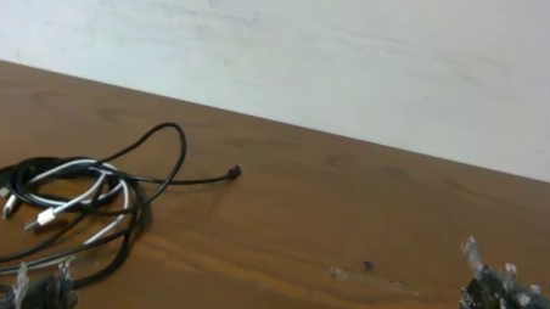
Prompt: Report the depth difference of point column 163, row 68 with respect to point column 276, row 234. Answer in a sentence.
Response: The additional distance from the camera to point column 163, row 68, beyond point column 276, row 234, is 0.247 metres.

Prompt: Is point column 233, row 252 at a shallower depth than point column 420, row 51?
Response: yep

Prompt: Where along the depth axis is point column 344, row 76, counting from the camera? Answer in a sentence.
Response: Point column 344, row 76 appears at a camera distance of 0.586 metres.

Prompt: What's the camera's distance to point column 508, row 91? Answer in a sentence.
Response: The picture puts point column 508, row 91 at a depth of 0.556 metres.

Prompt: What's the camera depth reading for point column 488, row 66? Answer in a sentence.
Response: Point column 488, row 66 has a depth from the camera of 0.547 metres.

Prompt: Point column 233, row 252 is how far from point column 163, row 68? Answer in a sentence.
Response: Point column 163, row 68 and point column 233, row 252 sit about 0.386 metres from each other.

